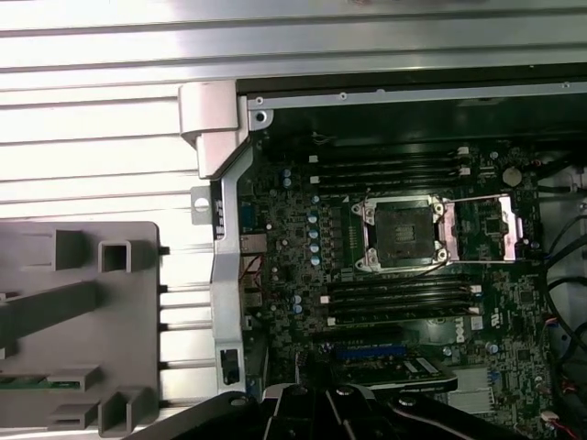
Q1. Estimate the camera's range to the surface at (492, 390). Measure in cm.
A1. About 36.1 cm from the camera.

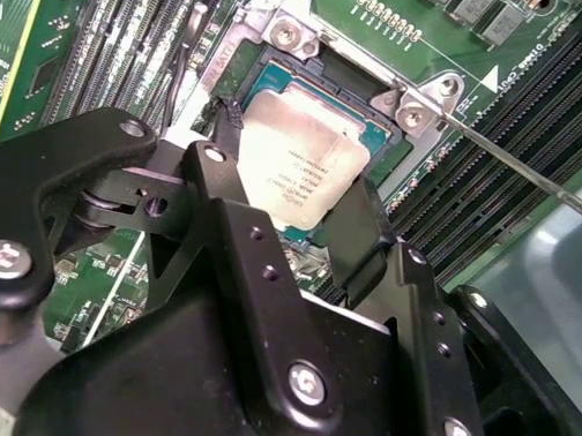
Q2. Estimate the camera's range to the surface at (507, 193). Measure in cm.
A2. About 16.4 cm from the camera.

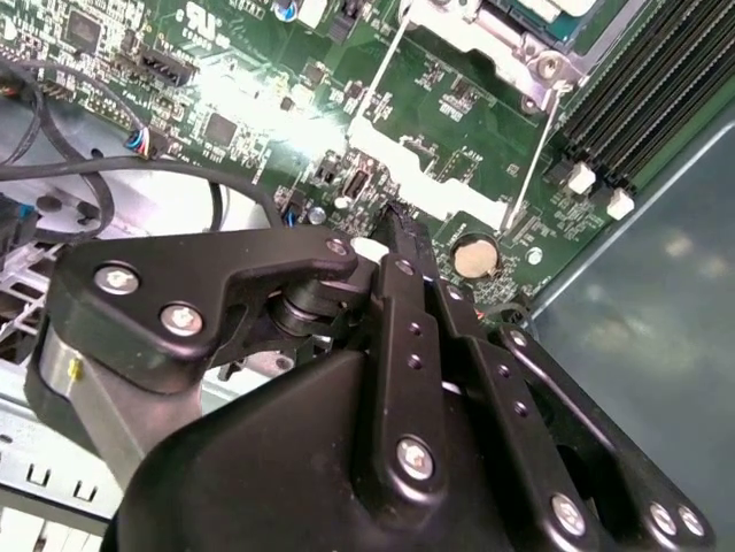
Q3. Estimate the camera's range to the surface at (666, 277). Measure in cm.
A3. About 16.4 cm from the camera.

